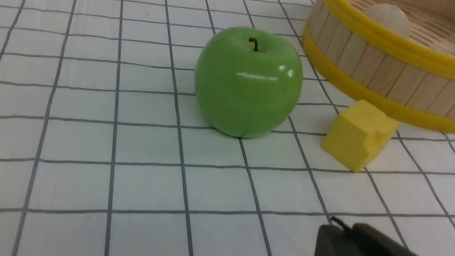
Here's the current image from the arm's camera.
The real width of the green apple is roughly three inches.
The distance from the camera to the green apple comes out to ten inches.
